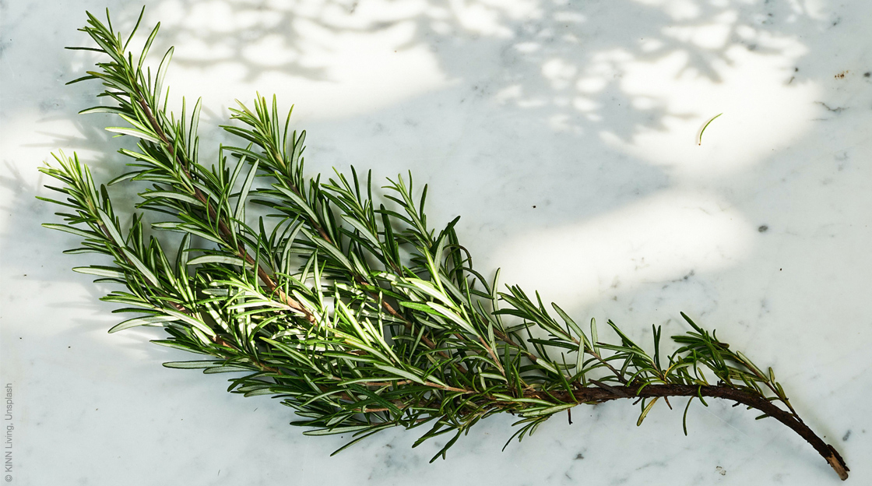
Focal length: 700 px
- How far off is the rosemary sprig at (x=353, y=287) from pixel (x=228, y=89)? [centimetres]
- About 8.3 cm.
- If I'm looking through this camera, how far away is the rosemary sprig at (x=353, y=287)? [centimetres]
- About 21.0 cm.
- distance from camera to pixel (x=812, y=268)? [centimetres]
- About 22.8 cm.
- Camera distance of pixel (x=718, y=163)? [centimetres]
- About 22.9 cm.
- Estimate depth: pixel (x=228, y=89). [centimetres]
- About 23.4 cm.
